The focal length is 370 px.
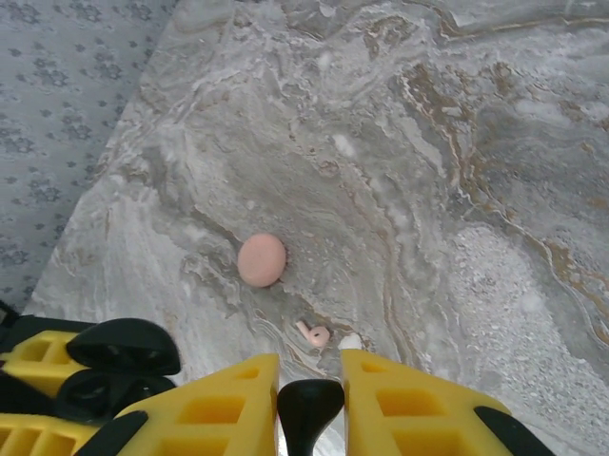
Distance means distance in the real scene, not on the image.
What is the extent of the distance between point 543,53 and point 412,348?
239mm

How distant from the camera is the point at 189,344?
1.233 feet

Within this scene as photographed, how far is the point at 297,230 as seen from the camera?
34.7cm

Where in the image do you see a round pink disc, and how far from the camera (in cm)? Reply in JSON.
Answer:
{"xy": [262, 259], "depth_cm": 33.3}

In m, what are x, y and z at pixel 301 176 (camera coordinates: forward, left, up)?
(0.364, 0.005, 0.051)

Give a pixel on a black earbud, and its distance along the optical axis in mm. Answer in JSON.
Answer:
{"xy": [309, 408], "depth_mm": 90}

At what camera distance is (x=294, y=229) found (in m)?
0.349

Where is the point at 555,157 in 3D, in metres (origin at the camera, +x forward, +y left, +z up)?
(0.250, -0.169, 0.048)

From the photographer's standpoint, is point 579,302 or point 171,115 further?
point 171,115

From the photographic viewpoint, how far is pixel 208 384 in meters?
0.074

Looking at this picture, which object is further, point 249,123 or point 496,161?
point 249,123

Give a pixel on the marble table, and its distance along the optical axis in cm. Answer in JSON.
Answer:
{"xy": [457, 190], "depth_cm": 27.9}

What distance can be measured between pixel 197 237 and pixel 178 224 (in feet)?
0.136

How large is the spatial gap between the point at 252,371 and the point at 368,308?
0.219 metres

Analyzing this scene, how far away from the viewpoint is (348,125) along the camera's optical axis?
0.351 meters

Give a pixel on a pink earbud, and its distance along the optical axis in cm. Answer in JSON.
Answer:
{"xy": [313, 332], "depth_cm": 29.6}

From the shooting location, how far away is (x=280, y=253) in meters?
0.332

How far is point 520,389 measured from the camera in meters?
0.223

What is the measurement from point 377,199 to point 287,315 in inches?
4.98

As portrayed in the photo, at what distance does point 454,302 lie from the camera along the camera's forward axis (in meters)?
0.257

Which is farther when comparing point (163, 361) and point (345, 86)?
point (345, 86)
